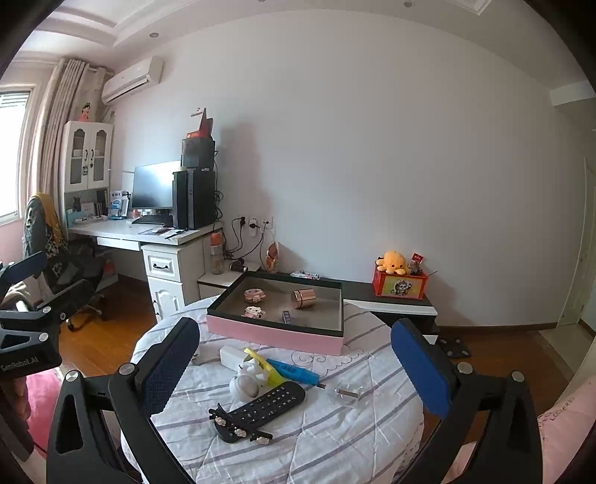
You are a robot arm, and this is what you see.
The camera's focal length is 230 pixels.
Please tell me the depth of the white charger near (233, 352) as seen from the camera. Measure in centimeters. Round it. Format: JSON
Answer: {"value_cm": 35}
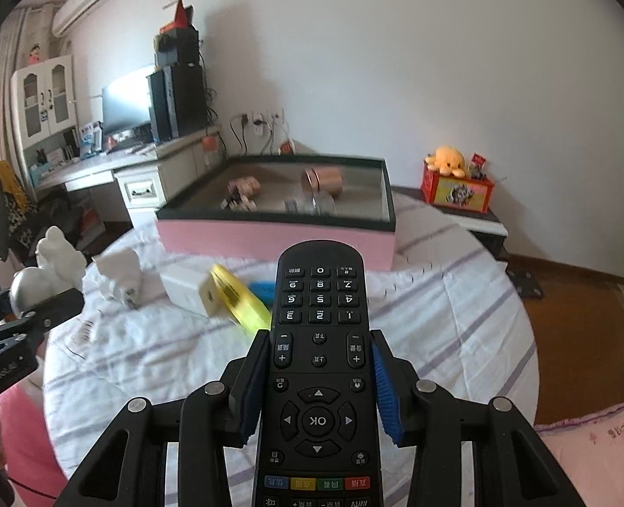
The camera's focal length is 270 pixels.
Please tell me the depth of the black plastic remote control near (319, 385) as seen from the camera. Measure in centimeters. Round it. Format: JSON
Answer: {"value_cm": 9}
